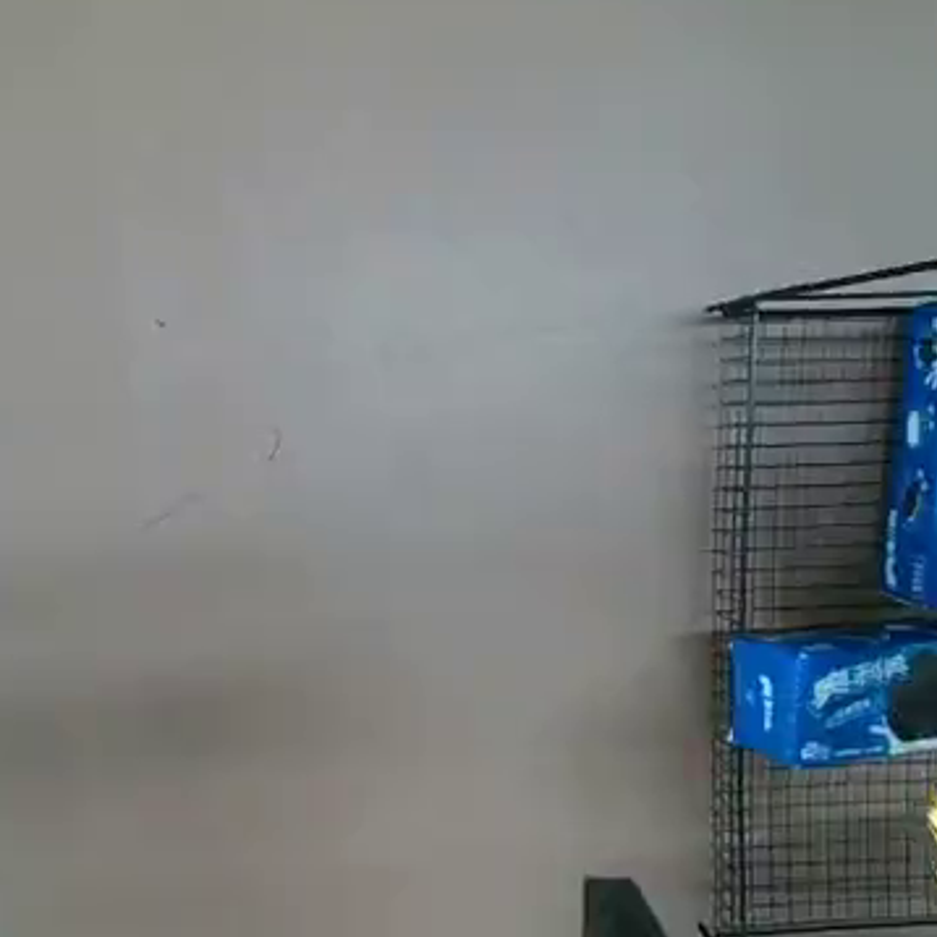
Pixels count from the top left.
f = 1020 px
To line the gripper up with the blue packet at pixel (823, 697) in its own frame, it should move 24.9 cm right and 7.1 cm down.
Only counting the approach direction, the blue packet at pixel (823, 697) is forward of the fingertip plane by 35.6 cm.
